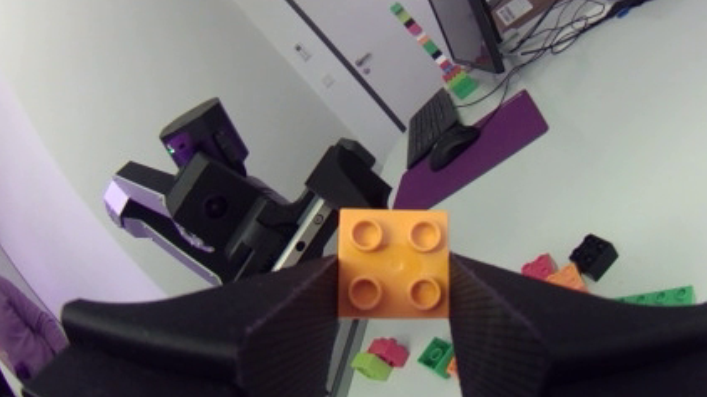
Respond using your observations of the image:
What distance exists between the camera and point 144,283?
3.920 feet

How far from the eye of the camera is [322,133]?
2539 mm

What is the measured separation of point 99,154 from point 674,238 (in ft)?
5.137

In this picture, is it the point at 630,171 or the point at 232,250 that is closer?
the point at 232,250

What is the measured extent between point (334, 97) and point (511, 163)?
2333mm

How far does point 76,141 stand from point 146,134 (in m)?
0.342

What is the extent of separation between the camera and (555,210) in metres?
0.387

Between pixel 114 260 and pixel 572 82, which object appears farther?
pixel 114 260

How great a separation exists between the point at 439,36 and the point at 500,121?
1.921m

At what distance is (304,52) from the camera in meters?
2.628

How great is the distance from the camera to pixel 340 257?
10.9 cm

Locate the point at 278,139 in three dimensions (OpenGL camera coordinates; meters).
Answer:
(-0.429, 0.327, -2.134)

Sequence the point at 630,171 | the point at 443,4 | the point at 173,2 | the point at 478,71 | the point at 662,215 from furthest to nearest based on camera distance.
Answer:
the point at 173,2 → the point at 478,71 → the point at 443,4 → the point at 630,171 → the point at 662,215

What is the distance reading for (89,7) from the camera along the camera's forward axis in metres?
1.385

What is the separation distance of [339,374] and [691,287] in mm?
377

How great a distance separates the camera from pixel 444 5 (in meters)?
0.998

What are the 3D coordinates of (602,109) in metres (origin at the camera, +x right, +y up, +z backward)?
(0.348, 0.120, -0.443)

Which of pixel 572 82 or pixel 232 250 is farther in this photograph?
pixel 572 82

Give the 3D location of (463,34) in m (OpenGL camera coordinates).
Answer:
(0.286, 0.435, -0.915)

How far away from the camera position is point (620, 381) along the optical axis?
1.44 inches

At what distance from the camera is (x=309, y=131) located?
95.62 inches

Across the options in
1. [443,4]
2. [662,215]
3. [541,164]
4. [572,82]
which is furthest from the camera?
[443,4]

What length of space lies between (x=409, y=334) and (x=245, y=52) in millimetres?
2324
